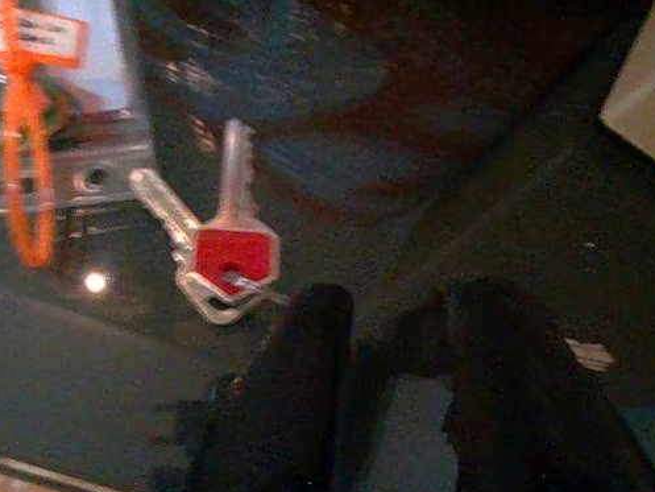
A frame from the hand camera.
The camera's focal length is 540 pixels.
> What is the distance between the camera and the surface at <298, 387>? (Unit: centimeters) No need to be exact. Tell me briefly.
I'd say 7 centimetres.
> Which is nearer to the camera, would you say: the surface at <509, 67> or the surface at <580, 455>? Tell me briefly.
The surface at <580, 455>, by the look of it.
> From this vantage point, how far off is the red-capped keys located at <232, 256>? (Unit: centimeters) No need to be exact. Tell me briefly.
Roughly 14 centimetres.
